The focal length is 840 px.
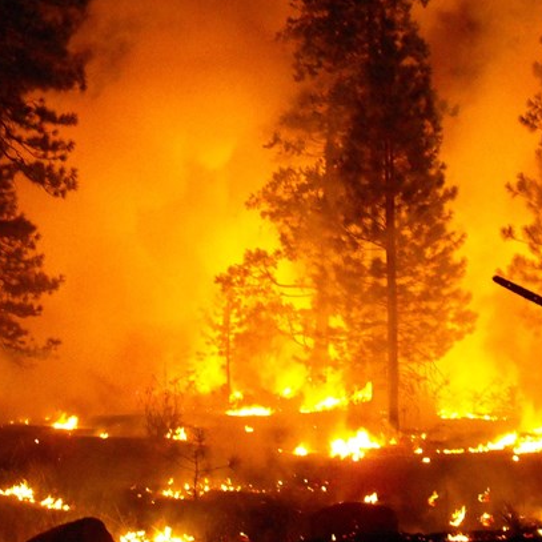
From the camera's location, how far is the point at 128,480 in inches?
486

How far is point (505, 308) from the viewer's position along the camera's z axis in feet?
76.6

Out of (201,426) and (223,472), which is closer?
(223,472)

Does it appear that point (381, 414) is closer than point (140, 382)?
Yes

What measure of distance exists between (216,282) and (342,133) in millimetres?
5791

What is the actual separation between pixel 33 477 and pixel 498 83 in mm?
20293

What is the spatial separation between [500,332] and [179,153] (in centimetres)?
1129

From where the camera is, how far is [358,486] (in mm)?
13263

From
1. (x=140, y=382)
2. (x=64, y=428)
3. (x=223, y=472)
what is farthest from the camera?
(x=140, y=382)

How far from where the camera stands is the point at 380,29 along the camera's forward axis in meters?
19.3

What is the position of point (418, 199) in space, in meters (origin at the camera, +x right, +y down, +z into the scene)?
(3.19, -1.55, 18.04)

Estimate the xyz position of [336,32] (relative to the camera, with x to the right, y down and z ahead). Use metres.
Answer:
(1.59, -5.81, 20.29)

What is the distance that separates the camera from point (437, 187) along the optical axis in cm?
1817

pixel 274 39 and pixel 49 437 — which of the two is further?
pixel 274 39

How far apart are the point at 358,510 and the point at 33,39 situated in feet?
45.0

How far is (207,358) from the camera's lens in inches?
961

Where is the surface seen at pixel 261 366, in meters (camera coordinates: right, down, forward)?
(-0.25, 2.64, 23.46)

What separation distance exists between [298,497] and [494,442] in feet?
16.8

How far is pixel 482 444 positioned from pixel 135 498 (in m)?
7.13

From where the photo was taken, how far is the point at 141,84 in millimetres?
26989

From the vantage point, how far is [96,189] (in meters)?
25.9

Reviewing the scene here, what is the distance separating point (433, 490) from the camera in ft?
44.1

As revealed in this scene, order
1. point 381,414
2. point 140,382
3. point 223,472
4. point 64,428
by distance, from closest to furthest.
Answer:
point 223,472, point 64,428, point 381,414, point 140,382
